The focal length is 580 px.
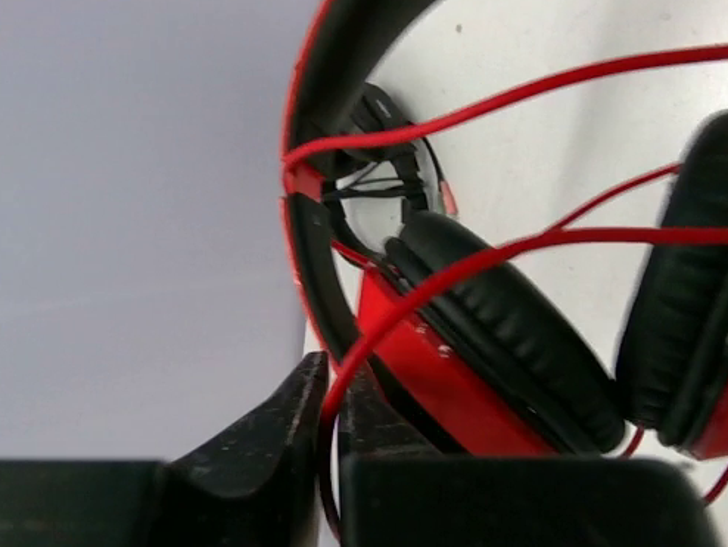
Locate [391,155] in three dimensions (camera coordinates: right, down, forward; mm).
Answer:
(27, -114, 571)

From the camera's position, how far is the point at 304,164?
196mm

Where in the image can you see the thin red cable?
(544, 245)

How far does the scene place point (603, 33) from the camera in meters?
0.410

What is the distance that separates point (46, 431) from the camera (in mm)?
734

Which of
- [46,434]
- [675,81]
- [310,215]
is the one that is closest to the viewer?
[310,215]

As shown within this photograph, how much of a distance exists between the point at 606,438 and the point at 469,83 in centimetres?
43.9

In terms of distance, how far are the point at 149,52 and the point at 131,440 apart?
1.717 ft

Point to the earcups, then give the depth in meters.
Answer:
(485, 341), 0.140 meters

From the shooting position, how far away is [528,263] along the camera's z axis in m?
0.493

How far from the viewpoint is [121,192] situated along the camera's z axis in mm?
659

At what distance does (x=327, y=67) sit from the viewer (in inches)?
7.60

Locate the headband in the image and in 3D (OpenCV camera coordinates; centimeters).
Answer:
(322, 129), at (-1.4, -4.9, 20.0)

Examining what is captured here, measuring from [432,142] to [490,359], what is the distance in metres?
0.464

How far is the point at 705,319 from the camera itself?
12.7cm

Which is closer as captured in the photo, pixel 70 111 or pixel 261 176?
pixel 70 111

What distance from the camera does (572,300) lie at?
0.460m

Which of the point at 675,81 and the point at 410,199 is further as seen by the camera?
the point at 410,199

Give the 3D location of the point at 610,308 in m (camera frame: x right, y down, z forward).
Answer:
(0.184, 0.027, 0.431)

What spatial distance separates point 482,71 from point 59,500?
528 millimetres
